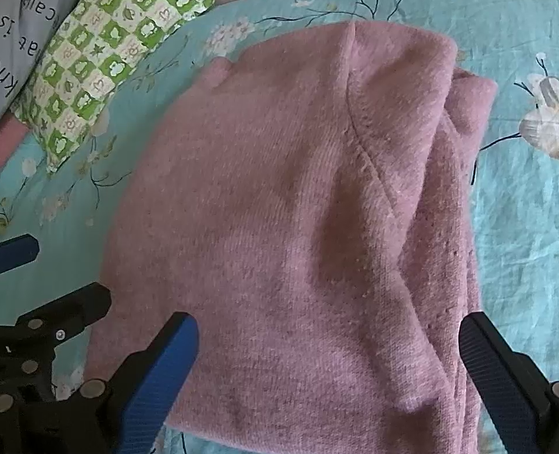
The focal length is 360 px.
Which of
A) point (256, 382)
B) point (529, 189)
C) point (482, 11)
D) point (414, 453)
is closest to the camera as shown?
point (414, 453)

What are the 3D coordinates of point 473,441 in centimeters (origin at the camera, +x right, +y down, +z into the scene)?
(8.4, 9.9, 12.4)

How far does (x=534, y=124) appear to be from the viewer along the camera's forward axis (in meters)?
0.198

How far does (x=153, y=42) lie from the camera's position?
449 mm

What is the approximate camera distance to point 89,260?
295mm

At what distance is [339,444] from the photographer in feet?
0.428

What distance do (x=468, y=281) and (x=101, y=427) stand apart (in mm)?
152

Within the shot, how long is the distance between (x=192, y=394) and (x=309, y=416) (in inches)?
2.50

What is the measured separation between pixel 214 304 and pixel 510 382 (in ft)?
0.444

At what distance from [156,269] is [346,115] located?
136 mm

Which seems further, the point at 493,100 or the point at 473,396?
the point at 493,100

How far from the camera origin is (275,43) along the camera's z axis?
27.9 centimetres

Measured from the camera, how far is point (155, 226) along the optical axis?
0.204 m

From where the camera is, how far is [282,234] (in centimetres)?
16.6

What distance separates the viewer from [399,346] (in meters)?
0.132

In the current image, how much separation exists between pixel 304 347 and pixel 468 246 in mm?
89

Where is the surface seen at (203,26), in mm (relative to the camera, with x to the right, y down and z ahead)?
(-112, -269, 425)

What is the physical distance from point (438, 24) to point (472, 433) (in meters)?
0.315

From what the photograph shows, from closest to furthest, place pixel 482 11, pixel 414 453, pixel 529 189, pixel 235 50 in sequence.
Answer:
pixel 414 453 < pixel 529 189 < pixel 482 11 < pixel 235 50

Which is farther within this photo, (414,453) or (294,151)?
(294,151)

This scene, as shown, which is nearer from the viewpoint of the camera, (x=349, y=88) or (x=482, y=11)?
(x=349, y=88)

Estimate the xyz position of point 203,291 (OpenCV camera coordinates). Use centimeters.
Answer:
(-3.8, 3.2, 17.5)

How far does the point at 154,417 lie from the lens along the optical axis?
0.255ft
